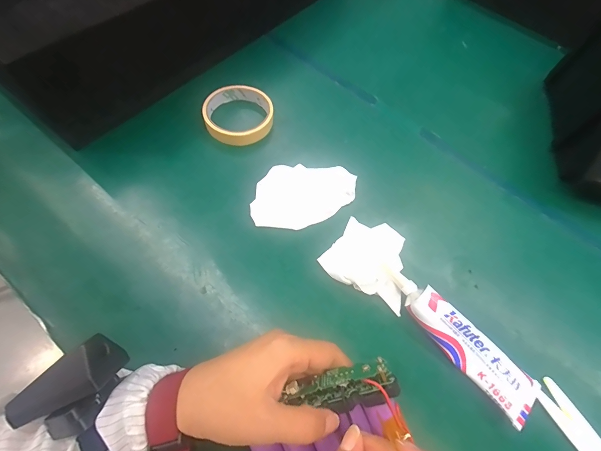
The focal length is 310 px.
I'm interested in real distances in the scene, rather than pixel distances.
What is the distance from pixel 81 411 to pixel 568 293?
17.63 inches

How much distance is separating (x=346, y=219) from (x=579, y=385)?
0.27 metres

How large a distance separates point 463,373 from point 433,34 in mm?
529

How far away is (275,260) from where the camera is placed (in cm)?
32.8

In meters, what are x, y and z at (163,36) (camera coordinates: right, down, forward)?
(-0.162, -0.225, 0.370)

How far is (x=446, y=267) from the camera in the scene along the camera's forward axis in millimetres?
343

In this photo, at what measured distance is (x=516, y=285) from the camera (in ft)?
1.10

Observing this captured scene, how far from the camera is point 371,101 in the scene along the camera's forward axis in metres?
0.45

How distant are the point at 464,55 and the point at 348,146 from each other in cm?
28.6

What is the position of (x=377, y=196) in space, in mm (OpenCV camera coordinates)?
(94, -35, 377)

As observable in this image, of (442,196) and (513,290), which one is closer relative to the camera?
(513,290)

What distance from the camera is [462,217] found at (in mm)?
371

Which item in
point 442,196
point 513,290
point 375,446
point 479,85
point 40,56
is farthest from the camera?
point 479,85

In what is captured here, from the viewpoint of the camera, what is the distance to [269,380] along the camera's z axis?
0.20 metres

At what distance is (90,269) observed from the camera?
0.31 meters

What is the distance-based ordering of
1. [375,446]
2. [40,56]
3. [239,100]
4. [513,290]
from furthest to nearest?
[239,100] → [513,290] → [40,56] → [375,446]

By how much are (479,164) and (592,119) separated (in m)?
0.13

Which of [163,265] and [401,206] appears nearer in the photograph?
[163,265]

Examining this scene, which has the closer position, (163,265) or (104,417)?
(104,417)

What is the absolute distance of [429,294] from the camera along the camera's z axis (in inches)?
11.54

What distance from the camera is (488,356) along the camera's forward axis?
0.922ft

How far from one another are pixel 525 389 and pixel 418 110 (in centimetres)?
35.3

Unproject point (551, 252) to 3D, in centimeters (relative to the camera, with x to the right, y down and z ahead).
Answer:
(28.8, 3.1, 35.7)
